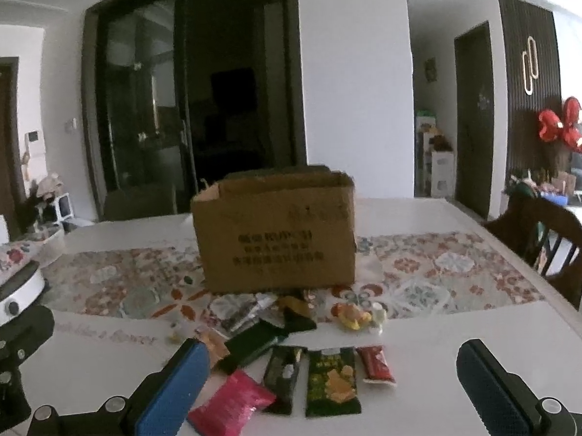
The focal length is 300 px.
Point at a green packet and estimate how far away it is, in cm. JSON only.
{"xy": [333, 382], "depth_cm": 26.8}
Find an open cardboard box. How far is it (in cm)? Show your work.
Location: (275, 237)
Edges: (195, 234), (355, 225)
Span in pixels = sqrt((355 - 195)**2 + (234 - 225)**2) = 160 px
Actual span ~ 22.7 cm
Distance from the camera = focal length * actual span / span in pixels = 300 * 22.7 / 160 = 42.6 cm
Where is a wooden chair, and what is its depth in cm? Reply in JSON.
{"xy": [554, 242], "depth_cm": 61.0}
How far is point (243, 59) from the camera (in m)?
1.491
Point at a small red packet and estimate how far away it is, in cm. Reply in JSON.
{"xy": [377, 365], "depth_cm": 27.8}
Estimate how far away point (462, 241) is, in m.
0.584
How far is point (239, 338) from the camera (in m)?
0.334
